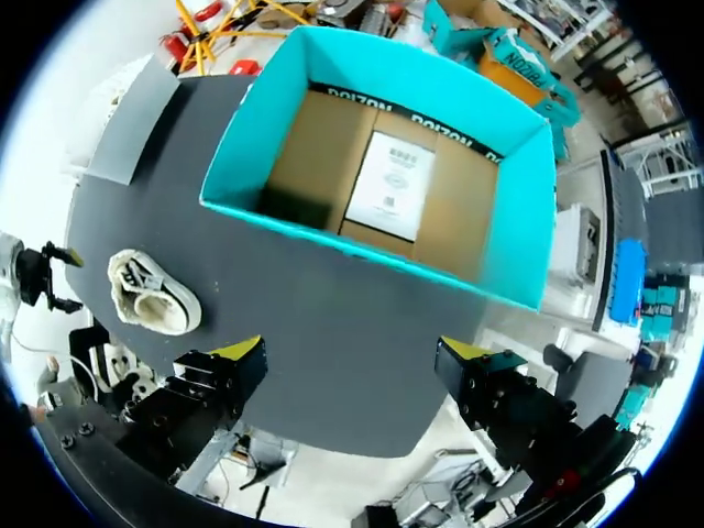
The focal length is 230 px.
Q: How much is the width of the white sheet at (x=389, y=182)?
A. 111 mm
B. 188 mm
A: A
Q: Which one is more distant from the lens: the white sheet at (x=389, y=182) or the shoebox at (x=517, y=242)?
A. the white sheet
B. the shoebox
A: A
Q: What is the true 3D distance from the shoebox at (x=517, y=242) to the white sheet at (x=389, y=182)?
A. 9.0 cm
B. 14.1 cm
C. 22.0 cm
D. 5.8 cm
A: C
